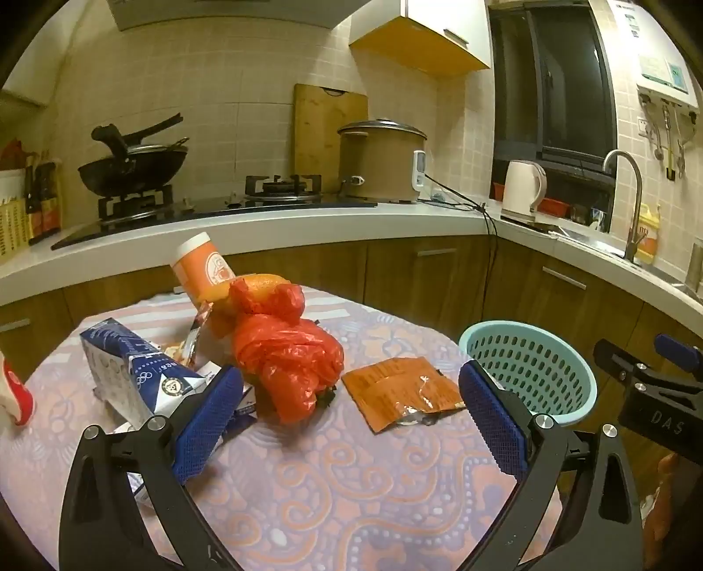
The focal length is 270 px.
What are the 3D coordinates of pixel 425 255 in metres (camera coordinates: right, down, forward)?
(0.174, -0.083, 0.616)

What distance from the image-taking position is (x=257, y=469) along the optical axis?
0.153m

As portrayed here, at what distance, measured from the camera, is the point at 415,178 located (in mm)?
695

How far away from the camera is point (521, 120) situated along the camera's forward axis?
3.368ft

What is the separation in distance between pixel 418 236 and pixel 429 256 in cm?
6.9

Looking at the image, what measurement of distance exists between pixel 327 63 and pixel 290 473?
1.208m

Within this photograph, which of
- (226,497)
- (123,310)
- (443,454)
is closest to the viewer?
(226,497)

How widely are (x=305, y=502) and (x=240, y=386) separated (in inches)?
3.98

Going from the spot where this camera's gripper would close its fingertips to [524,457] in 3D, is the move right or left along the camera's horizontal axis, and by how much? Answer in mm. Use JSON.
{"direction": "right", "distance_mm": 50}

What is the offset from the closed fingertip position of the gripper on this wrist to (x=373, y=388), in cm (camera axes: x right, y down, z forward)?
(2.0, 5.2, 9.9)

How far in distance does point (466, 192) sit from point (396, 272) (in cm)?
85.4

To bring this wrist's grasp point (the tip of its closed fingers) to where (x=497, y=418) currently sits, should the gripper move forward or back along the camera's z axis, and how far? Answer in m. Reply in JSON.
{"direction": "back", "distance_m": 0.059}

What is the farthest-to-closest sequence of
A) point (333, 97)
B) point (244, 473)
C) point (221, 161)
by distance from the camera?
1. point (333, 97)
2. point (221, 161)
3. point (244, 473)

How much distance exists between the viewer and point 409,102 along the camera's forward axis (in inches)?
40.52

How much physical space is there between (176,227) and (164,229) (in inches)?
0.86

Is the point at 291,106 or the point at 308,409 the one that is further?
the point at 291,106

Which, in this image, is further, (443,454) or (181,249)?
(181,249)

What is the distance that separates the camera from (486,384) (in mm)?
85

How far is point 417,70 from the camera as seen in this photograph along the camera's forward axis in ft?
3.162

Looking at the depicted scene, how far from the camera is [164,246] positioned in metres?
0.314

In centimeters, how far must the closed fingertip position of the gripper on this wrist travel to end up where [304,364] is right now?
5.1

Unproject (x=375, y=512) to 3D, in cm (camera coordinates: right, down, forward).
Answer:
(1.6, 14.3, 13.1)

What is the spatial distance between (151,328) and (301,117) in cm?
86.8

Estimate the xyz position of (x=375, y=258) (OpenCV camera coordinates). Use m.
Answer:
(0.048, -0.065, 0.541)

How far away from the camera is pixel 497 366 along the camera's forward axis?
491mm

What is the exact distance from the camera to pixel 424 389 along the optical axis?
0.733ft

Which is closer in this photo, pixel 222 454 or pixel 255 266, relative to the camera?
pixel 222 454
